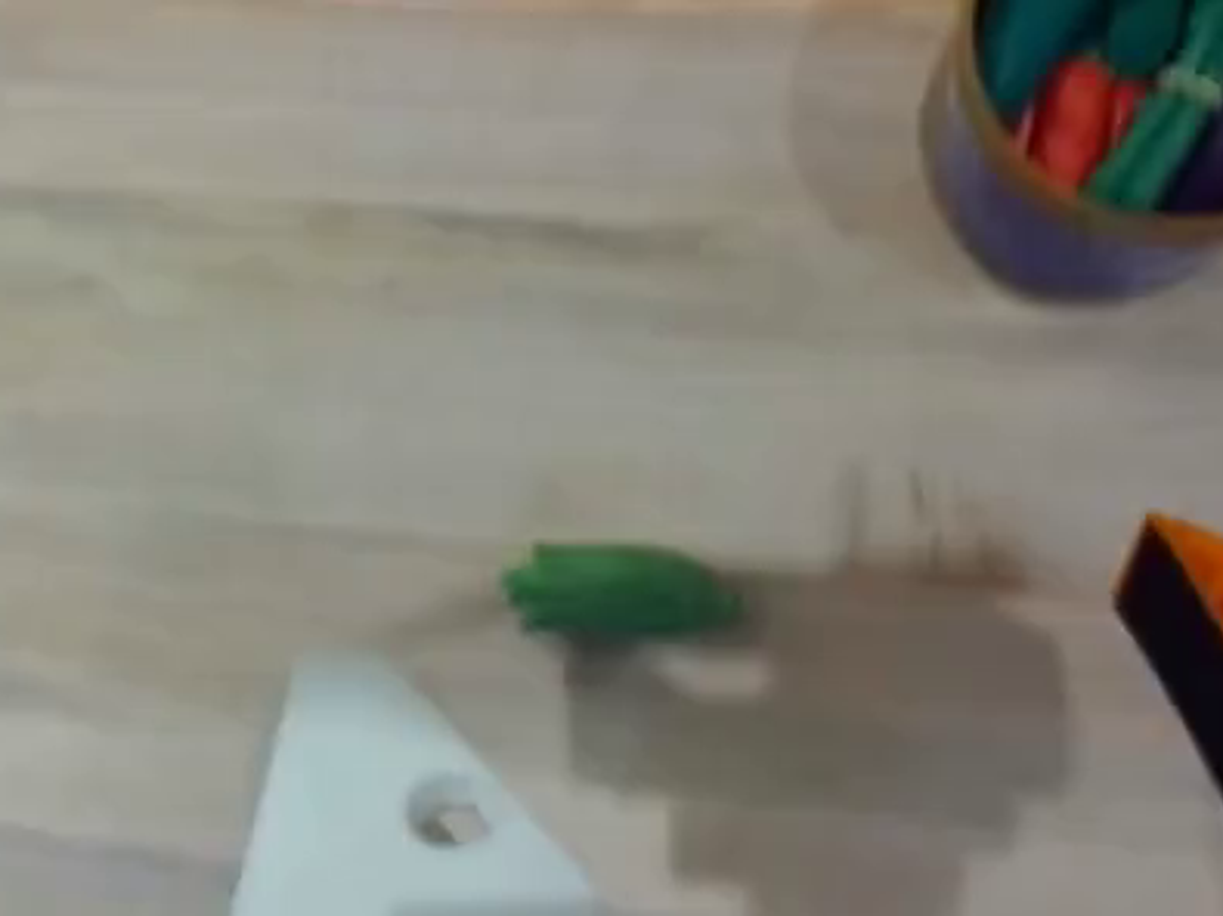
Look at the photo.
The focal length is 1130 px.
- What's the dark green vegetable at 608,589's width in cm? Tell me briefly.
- The dark green vegetable at 608,589 measures 4.4 centimeters across.
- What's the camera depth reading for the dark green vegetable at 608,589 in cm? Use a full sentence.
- Relative to the camera, the dark green vegetable at 608,589 sits at a depth of 45.4 centimeters.
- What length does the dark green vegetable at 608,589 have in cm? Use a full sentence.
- A ruler laid along the dark green vegetable at 608,589 would read about 9.9 centimeters.
